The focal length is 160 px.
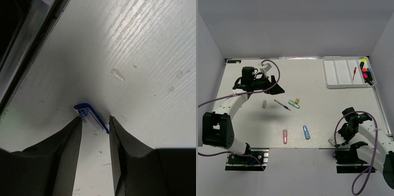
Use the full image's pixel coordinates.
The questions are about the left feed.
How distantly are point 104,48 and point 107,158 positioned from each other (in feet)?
0.421

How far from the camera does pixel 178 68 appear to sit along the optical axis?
0.415 feet

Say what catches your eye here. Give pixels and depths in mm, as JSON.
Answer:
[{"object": "blue clip", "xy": [92, 119], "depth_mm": 145}]

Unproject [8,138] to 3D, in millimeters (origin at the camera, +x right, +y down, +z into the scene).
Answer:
(-86, 39, 155)

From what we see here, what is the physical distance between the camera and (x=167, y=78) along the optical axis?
0.131 meters

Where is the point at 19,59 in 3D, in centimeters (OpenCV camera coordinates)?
(-5.5, -2.7, 11.3)

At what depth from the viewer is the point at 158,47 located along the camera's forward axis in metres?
0.116

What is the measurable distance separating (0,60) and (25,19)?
0.033 metres

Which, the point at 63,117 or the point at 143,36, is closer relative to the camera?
the point at 143,36

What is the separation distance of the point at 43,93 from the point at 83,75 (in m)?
0.036

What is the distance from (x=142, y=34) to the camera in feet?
0.361

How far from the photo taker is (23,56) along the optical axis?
11.2cm

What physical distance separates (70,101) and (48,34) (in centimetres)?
5.6

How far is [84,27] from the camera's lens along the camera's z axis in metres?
0.105

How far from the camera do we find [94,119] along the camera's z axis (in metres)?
0.146

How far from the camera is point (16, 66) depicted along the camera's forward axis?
0.380 ft

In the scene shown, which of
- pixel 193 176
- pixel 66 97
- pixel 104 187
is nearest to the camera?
pixel 193 176

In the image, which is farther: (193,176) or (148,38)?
(148,38)
